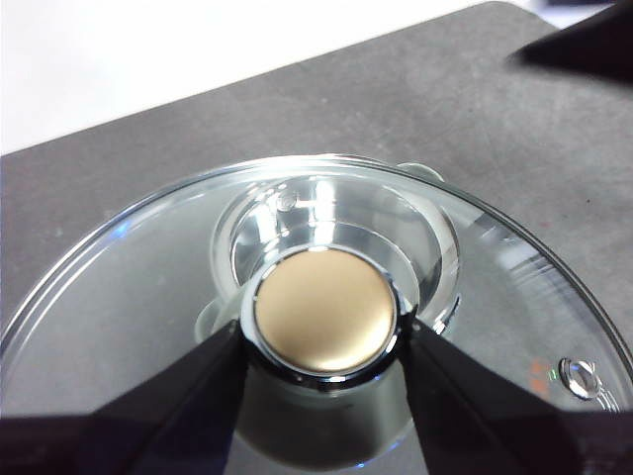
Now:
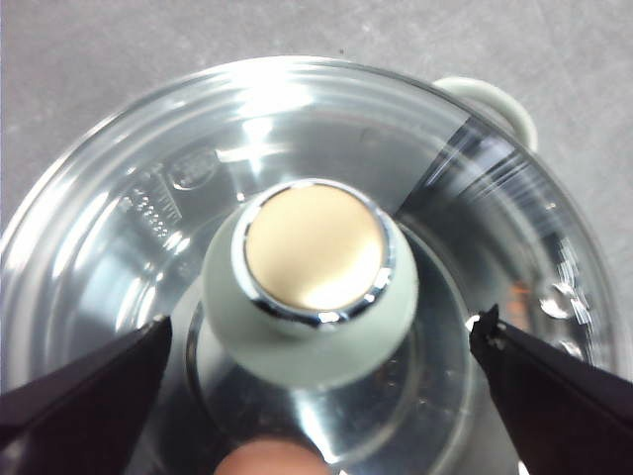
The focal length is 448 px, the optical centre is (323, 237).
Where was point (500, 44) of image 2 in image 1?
[462, 155]
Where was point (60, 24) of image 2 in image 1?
[205, 139]
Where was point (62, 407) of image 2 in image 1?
on the gripper
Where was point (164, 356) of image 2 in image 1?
on the gripper
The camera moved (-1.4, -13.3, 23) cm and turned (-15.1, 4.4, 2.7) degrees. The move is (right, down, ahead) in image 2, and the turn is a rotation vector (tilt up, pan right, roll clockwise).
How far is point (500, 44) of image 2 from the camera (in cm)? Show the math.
Match in image 1: (462, 155)
Lens distortion: small
Without the rotation = (462, 155) rotated by (15.1, -4.4, -2.7) degrees = (428, 21)
Parallax in x = 428 − 500 = -72 px
Pixels from centre = 428 − 323 = 105 px
Depth = (focal length × move right − pixels from centre × move ahead) ÷ parallax = (448 × (-1.4) − 105 × 23) ÷ (-72) = (-627.2 − 2415) ÷ (-72) = -3042.2 ÷ (-72) = 42.3 cm
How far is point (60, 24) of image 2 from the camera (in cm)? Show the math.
Match in image 1: (205, 139)
Lens distortion: small
Without the rotation = (205, 139) rotated by (15.1, -4.4, -2.7) degrees = (145, 7)
Parallax in x = 145 − 60 = 85 px
Pixels from centre = 145 − 323 = -178 px
Depth = (focal length × move right − pixels from centre × move ahead) ÷ parallax = (448 × (-1.4) − (-178) × 23) ÷ 85 = (-627.2 − (-4094)) ÷ 85 = 3466.8 ÷ 85 = 40.8 cm
